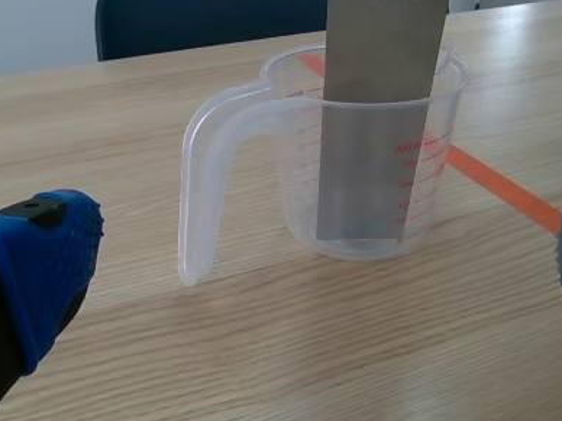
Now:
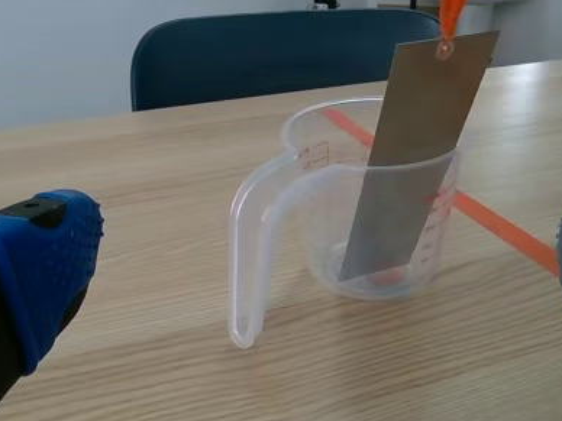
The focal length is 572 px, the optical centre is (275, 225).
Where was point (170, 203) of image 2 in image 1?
[133, 159]
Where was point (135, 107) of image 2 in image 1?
[101, 57]
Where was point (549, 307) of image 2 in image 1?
[541, 265]
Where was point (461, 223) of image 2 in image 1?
[446, 175]
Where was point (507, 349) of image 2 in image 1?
[495, 312]
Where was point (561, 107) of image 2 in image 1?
[553, 50]
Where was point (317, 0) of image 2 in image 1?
out of view
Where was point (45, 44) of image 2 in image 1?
out of view
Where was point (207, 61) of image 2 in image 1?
[178, 6]
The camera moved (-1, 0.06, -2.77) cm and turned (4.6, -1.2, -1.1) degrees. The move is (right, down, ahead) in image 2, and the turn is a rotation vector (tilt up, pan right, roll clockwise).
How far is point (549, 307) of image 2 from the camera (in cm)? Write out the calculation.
Same point in image 1: (541, 265)
Lens distortion: small
With the camera's turn undone = (541, 265) rotated by (-4.6, 1.2, 1.1) degrees = (557, 317)
Parallax in y = 317 − 307 = 10 px
Pixels from centre = 317 − 225 = 92 px
Depth = (focal length × move down − pixels from centre × move ahead) ÷ parallax = (572 × 0.06 − 92 × (-2.77)) ÷ 10 = (34.32 − (-254.84)) ÷ 10 = 289.16 ÷ 10 = 28.9 cm
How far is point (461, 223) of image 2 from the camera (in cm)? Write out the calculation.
Same point in image 1: (446, 175)
Lens distortion: small
With the camera's turn undone = (446, 175) rotated by (-4.6, 1.2, 1.1) degrees = (459, 224)
Parallax in x = 459 − 461 = -2 px, too small to triangulate
Estimated depth ≈ 37.9 cm
